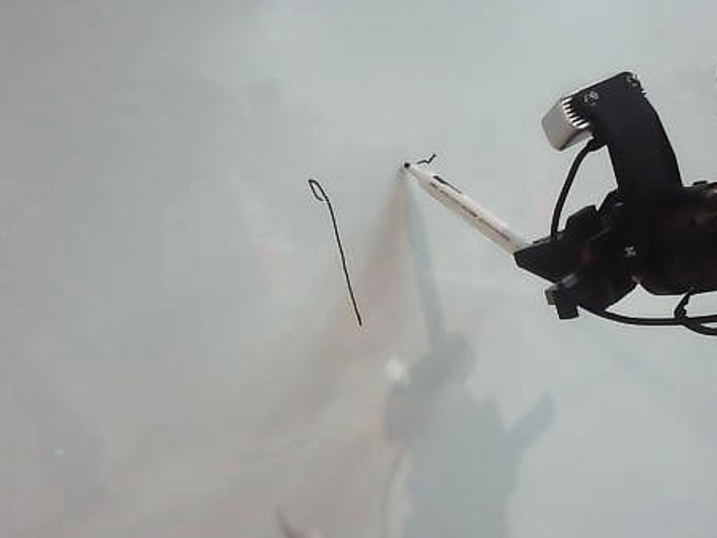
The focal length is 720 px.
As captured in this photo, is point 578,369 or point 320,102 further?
point 578,369

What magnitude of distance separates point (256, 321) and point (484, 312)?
191 millimetres

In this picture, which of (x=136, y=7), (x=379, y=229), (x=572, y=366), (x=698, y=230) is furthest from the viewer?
(x=572, y=366)

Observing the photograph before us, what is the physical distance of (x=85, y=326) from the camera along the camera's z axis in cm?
49.0

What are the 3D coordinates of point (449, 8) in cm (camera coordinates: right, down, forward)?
(7.0, -20.1, 56.1)

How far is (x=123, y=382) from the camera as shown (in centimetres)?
50.1

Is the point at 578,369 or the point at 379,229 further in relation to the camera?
the point at 578,369

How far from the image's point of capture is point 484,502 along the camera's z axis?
2.007 feet

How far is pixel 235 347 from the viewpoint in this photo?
1.723 feet

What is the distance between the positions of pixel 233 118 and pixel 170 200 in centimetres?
7.1

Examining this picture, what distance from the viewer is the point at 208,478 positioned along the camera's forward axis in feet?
1.727

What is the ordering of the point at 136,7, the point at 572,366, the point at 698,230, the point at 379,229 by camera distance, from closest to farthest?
the point at 698,230, the point at 136,7, the point at 379,229, the point at 572,366

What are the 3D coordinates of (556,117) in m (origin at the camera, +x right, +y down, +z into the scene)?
(0.110, -0.085, 0.399)

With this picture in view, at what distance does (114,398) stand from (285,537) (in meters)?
0.167

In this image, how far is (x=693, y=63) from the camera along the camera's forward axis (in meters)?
0.653

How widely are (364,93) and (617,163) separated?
0.707 feet

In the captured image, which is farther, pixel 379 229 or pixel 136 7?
pixel 379 229

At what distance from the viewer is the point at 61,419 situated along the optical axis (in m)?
0.489

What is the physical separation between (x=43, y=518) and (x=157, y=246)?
0.193 m

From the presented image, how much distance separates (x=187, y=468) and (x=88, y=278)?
149 mm

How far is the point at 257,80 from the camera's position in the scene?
1.687 ft

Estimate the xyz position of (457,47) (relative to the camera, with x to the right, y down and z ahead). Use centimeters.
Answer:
(7.7, -17.3, 56.6)

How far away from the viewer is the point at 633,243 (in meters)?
0.392
